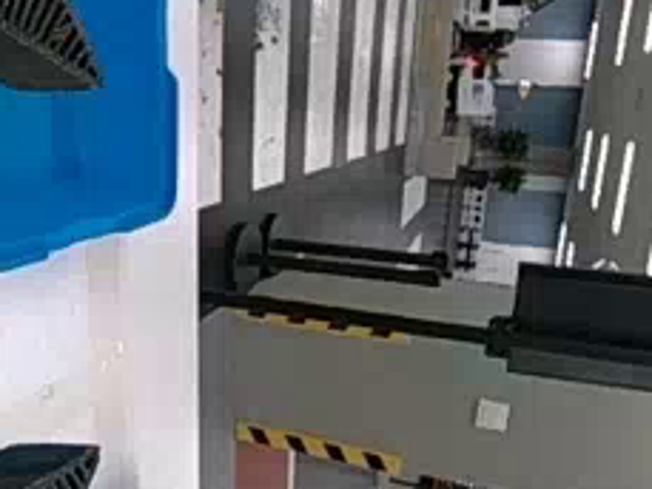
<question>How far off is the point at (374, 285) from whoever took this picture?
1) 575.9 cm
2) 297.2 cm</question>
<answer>2) 297.2 cm</answer>
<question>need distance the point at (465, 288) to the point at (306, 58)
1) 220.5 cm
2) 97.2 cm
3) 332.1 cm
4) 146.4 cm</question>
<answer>4) 146.4 cm</answer>
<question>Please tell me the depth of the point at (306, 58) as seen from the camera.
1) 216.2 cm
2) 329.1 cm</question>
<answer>2) 329.1 cm</answer>
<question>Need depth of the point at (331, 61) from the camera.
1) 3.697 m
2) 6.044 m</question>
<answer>1) 3.697 m</answer>
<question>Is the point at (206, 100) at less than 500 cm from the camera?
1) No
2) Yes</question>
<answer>2) Yes</answer>
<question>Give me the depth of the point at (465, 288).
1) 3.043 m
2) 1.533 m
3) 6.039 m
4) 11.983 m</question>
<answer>1) 3.043 m</answer>
